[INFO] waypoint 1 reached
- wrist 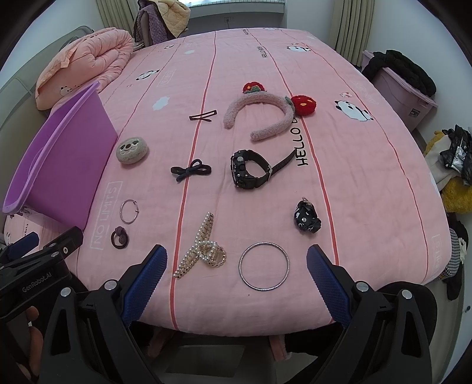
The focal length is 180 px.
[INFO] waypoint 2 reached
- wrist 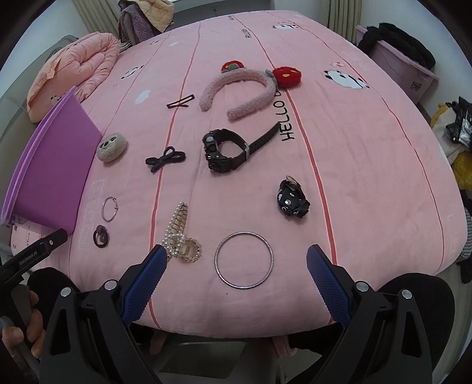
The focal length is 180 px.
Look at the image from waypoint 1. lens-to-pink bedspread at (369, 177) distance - 29.4cm.
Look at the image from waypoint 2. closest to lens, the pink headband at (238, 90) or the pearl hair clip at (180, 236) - The pearl hair clip.
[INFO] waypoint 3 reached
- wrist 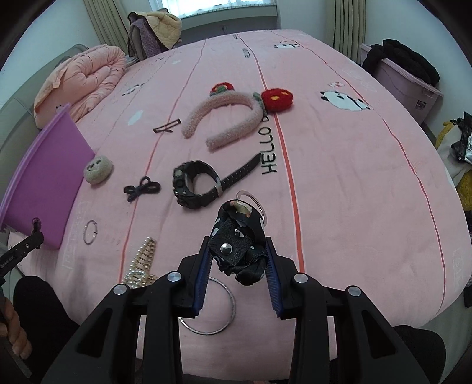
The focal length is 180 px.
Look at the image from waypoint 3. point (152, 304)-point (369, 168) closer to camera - Point (152, 304).
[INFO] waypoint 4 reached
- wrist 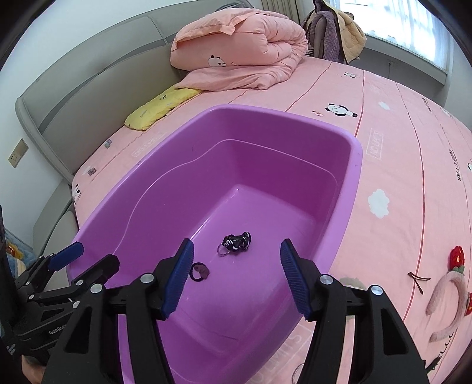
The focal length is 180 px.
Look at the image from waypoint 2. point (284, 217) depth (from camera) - 22.7cm.
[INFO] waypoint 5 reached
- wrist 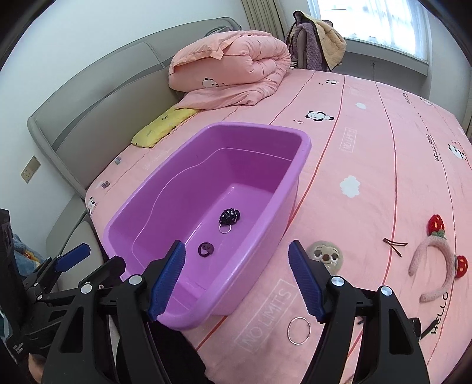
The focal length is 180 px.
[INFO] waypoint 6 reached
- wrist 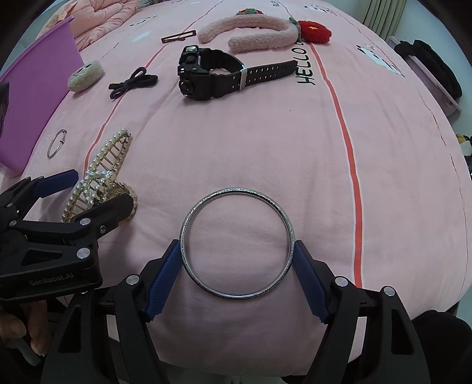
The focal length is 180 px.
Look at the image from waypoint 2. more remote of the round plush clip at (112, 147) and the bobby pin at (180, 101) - The bobby pin.
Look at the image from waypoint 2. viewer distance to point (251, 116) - 30.5cm.
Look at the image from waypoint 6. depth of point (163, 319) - 9.4cm.
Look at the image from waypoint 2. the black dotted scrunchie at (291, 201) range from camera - 21.3cm.
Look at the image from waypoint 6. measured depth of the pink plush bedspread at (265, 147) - 12.9cm.
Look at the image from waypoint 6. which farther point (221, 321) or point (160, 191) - Point (160, 191).
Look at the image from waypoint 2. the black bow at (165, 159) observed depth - 28.7cm.
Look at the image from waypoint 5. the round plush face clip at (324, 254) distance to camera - 29.1cm.
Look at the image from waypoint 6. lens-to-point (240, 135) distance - 13.4cm.
